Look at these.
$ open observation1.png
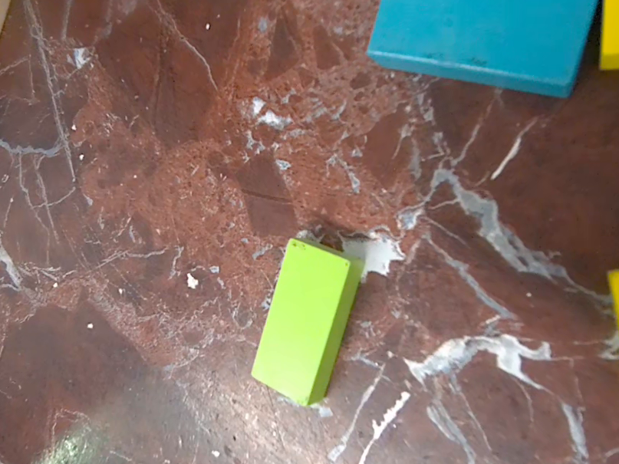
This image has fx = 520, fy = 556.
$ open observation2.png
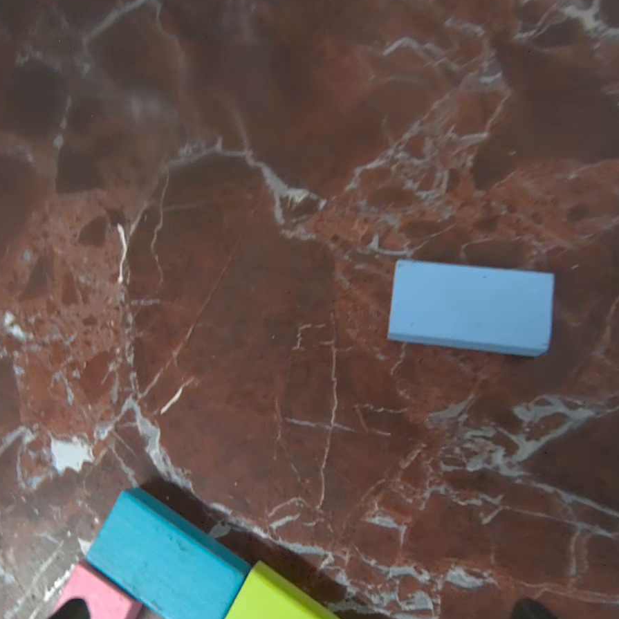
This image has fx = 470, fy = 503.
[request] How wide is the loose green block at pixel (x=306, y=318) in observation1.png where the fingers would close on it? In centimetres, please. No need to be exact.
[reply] 3 cm
